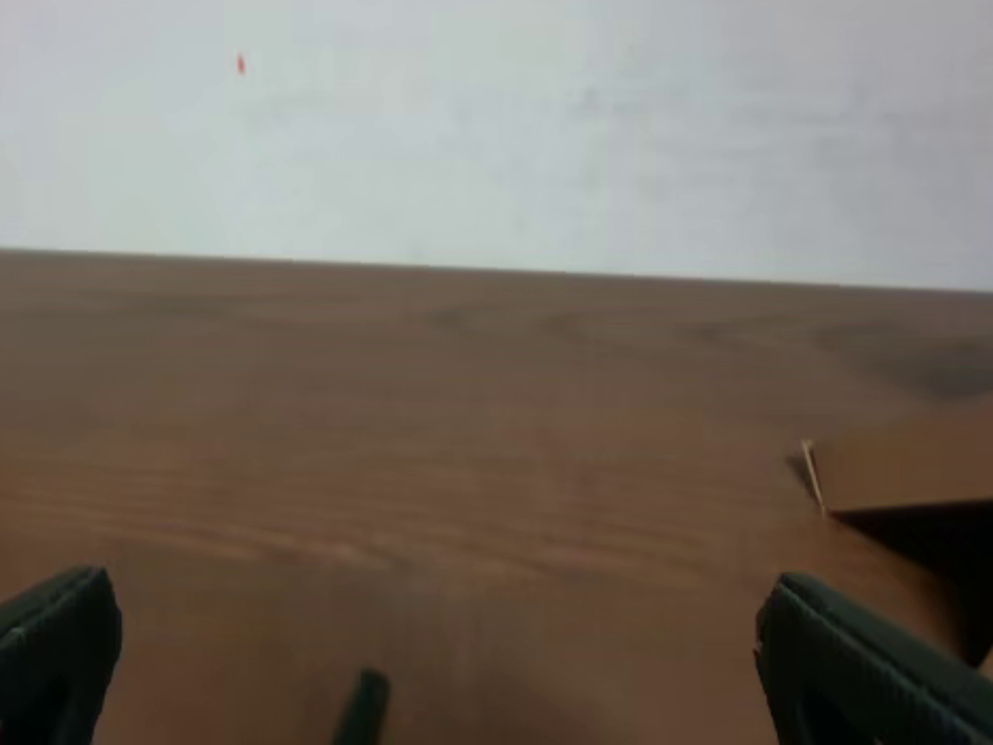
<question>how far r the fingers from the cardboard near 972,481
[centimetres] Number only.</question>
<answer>28.4</answer>
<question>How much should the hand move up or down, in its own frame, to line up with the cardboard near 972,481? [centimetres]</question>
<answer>down 9.3</answer>
